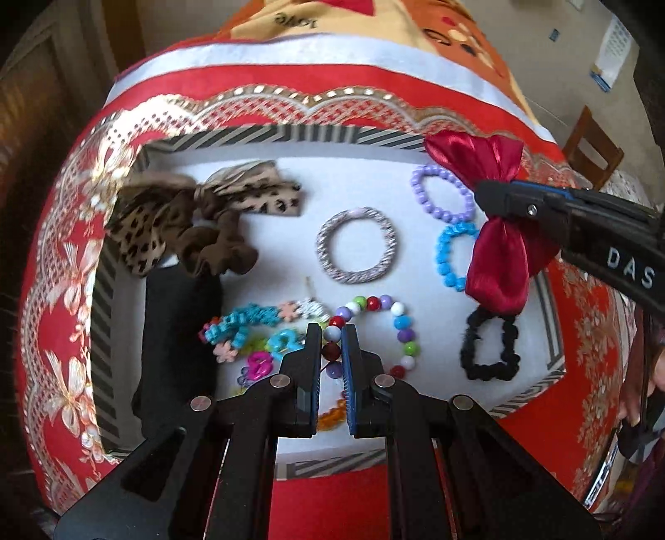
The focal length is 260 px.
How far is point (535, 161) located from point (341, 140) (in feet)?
1.005

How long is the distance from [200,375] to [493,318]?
8.21 inches

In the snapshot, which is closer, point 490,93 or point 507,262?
point 507,262

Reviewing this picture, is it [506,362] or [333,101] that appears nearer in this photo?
[506,362]

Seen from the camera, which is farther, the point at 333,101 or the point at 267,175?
the point at 333,101

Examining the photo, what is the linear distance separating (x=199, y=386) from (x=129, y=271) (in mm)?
98

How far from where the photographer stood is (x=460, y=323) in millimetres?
170

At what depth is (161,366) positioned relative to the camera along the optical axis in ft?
0.326

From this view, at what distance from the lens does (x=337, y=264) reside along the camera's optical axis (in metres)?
0.173

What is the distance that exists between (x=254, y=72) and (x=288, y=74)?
35mm

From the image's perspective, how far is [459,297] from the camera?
0.582ft

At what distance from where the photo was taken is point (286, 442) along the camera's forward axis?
125 millimetres

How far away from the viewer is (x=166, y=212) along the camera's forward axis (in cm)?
14.4

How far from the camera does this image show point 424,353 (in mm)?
158

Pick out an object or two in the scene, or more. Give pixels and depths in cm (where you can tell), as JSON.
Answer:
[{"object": "purple bead bracelet", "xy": [440, 195]}, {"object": "silver woven bracelet", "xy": [355, 244]}, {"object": "blue bead bracelet", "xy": [444, 258]}, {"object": "multicoloured bead bracelet", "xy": [401, 332]}, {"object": "wooden chair", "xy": [594, 149]}, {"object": "red satin bow", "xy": [499, 266], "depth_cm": 11.0}]

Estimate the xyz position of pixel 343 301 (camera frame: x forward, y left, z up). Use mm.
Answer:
(164, -9, -19)

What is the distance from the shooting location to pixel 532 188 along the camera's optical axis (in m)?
0.088

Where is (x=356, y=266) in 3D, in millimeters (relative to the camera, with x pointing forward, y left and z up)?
(174, -19, 4)
